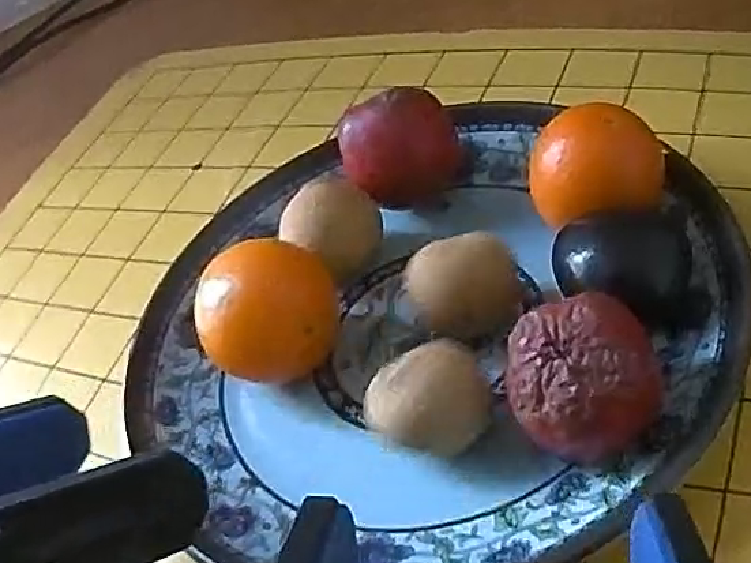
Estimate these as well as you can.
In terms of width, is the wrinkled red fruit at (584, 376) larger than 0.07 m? No
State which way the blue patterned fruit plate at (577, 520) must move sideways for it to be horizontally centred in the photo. left
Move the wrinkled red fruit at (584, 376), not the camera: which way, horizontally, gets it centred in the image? left
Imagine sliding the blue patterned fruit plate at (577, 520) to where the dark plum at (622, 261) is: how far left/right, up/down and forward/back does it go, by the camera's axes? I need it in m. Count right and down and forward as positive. [0.011, -0.048, 0.019]
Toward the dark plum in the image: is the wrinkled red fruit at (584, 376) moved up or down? up
